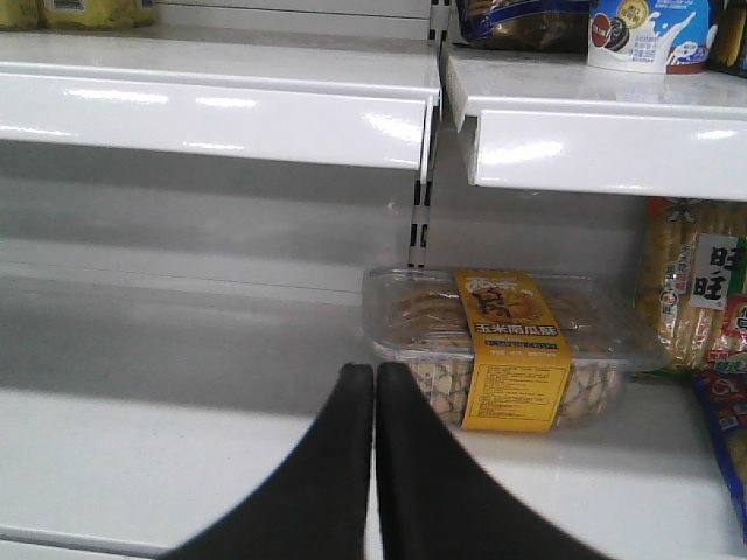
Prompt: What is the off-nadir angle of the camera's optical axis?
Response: 64 deg.

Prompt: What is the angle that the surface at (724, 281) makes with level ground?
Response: 72 deg.

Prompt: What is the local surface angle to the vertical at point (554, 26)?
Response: 8 deg.

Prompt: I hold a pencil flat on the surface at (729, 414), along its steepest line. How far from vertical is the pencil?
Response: 60 deg.

